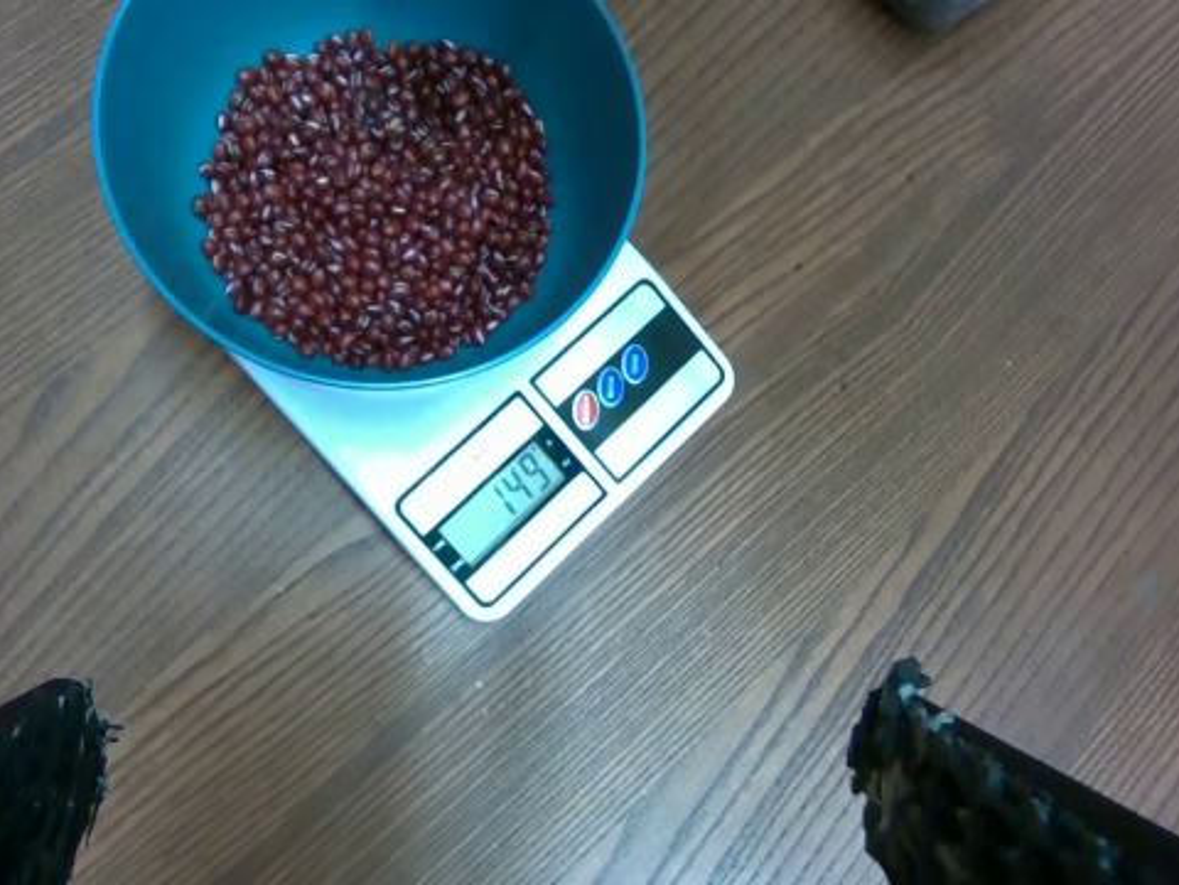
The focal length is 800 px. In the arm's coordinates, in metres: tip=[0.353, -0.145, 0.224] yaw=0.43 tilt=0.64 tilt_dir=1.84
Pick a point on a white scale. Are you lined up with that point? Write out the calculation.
White scale: at (497, 458)
Going straight down, the gripper lands at: (421, 626)
Offset right in the image ≈ 0.028 m
Offset up in the image ≈ 0.065 m
Image right, in the arm's axes = (cos(yaw), sin(yaw)) = (cos(0.43), sin(0.43)) = (0.909, 0.417)
Image up, in the arm's axes = (-sin(yaw), cos(yaw)) = (-0.417, 0.909)
Move = offset right · image right + offset up · image up = 0.028 · (0.909, 0.417) + 0.065 · (-0.417, 0.909) = (-0.002, 0.071) m
Goal = tip + move = (0.353, -0.145) + (-0.002, 0.071) = (0.351, -0.074) m
Distance to move = √((-0.002)² + 0.071²) = 0.071 m
Lined up (within 0.02 m)? 0.071 ≥ 0.02, so no
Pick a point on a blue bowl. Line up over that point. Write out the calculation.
Blue bowl: at (180, 40)
Going straight down, the gripper lands at: (421, 626)
Offset right in the image ≈ -0.087 m
Offset up in the image ≈ 0.193 m
Image right, in the arm's axes = (cos(yaw), sin(yaw)) = (cos(0.43), sin(0.43)) = (0.909, 0.417)
Image up, in the arm's axes = (-sin(yaw), cos(yaw)) = (-0.417, 0.909)
Move = offset right · image right + offset up · image up = -0.087 · (0.909, 0.417) + 0.193 · (-0.417, 0.909) = (-0.160, 0.139) m
Goal = tip + move = (0.353, -0.145) + (-0.160, 0.139) = (0.193, -0.006) m
Distance to move = √((-0.160)² + 0.139²) = 0.212 m
Already lined up (within 0.02 m)? 0.212 ≥ 0.02, so no
